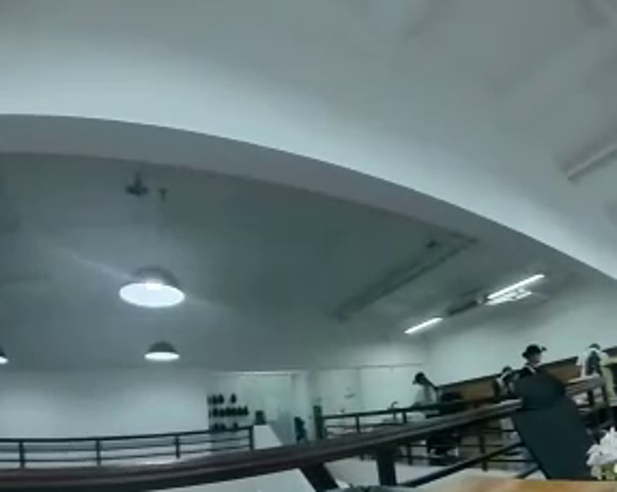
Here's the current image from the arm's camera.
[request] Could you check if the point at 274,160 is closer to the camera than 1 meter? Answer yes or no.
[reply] no
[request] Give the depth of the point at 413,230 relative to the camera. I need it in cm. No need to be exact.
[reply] 399 centimeters
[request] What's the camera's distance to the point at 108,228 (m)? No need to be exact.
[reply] 3.34 meters
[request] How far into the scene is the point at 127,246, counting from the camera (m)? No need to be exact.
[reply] 3.62 meters
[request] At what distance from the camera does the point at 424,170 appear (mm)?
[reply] 1953 millimeters
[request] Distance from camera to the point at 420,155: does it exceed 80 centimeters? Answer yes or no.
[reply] yes
